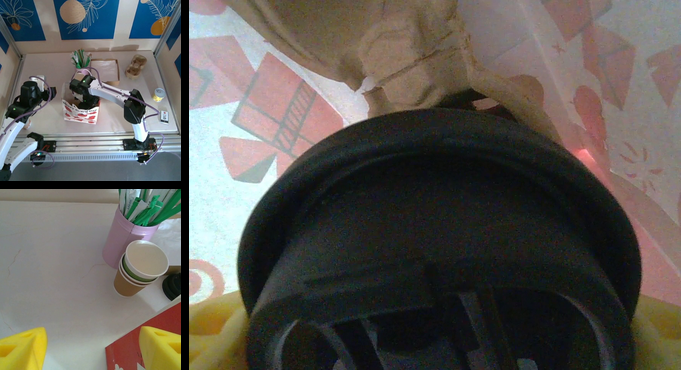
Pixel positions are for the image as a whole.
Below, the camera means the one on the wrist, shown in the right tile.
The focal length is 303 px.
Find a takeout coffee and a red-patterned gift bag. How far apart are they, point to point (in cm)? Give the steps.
Takeout coffee: pixel (435, 222), depth: about 5.5 cm
Red-patterned gift bag: pixel (250, 115), depth: about 18.3 cm
Offset in the image plane: about 12.2 cm
Depth offset = 18.3 - 5.5 = 12.8 cm
Total distance = sqrt(offset in the image plane^2 + depth offset^2) = sqrt(12.2^2 + 12.8^2) = 17.7 cm
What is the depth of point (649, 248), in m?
0.21
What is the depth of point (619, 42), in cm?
14.4
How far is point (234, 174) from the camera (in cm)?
20.6
